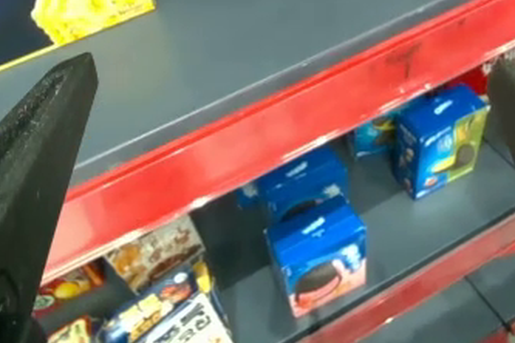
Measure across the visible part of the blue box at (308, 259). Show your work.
Physical size ≈ 10.0 cm
Opposite edges: (278, 274), (365, 234)
Size in pixels = √((365 - 278)² + (274 - 234)²) = 96 px
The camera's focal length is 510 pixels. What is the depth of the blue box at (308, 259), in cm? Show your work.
Depth = focal length · physical size / size in pixels = 510 · 10.0 / 96 = 53.1 cm
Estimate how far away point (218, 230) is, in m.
0.674
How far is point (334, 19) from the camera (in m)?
0.312
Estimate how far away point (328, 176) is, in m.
0.566
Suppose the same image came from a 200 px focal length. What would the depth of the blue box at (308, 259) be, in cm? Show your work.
Depth = focal length · physical size / size in pixels = 200 · 10.0 / 96 = 20.8 cm
